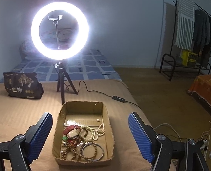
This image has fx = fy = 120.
Which has the larger distance to the camera, the spot at pixel (148, 148) or the black tripod at (61, 77)?
The black tripod at (61, 77)

If I'm looking through this camera, how far away is the dark printed bag at (22, 85)?
About 503 millimeters

Compare the spot at pixel (85, 24) with the spot at pixel (112, 26): which one is closer to the camera?
The spot at pixel (85, 24)

What's the distance from my viewpoint to the spot at pixel (0, 108)?
About 411 millimeters

